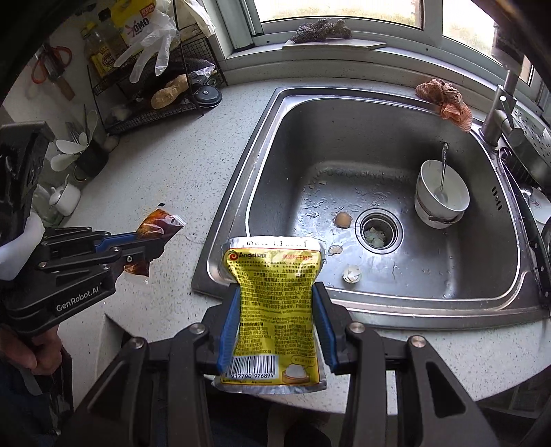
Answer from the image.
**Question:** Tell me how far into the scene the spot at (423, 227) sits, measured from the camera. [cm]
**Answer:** 37.7 centimetres.

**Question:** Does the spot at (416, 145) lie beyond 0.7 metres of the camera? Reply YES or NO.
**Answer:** NO.

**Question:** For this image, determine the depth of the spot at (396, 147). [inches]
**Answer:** 15.0 inches.

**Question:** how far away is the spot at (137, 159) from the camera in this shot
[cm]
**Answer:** 37.6 centimetres.

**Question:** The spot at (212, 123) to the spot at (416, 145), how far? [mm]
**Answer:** 428 millimetres.

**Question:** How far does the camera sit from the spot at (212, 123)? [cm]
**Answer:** 35.1 centimetres.

